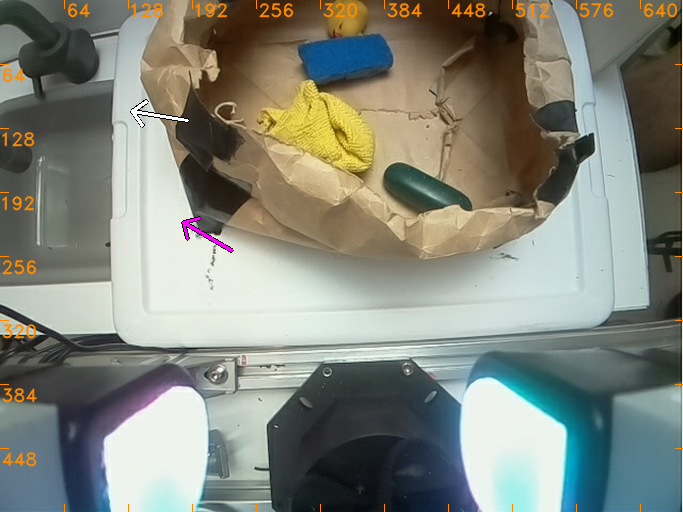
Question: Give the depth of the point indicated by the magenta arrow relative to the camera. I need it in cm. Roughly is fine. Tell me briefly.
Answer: Its depth is about 29 cm.

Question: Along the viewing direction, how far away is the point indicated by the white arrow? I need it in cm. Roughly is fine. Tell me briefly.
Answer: It's about 29 cm away.

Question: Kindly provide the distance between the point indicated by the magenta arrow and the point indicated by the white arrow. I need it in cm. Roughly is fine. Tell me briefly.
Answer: Estimated: 11 cm.

